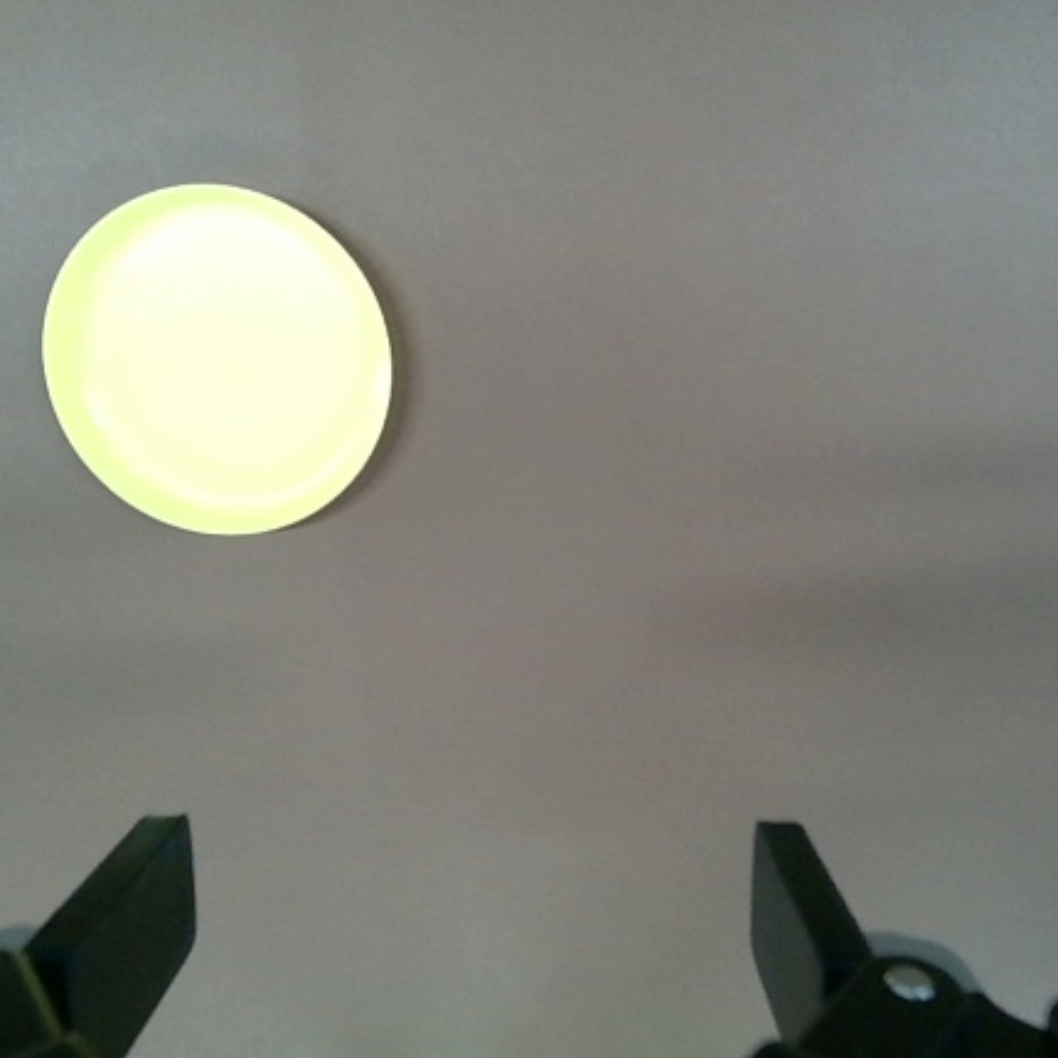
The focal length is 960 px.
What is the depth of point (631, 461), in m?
0.531
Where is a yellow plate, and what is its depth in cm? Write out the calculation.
Position in the image: (215, 335)
Edge pixels: (216, 185), (216, 532)
Span in the image = 532 - 185 = 347 px
Physical span ≈ 18.6 cm
Depth = focal length × physical span / span in the image = 960 × 18.6 / 347 = 51.5 cm
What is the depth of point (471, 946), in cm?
60.0
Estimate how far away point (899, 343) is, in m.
0.515
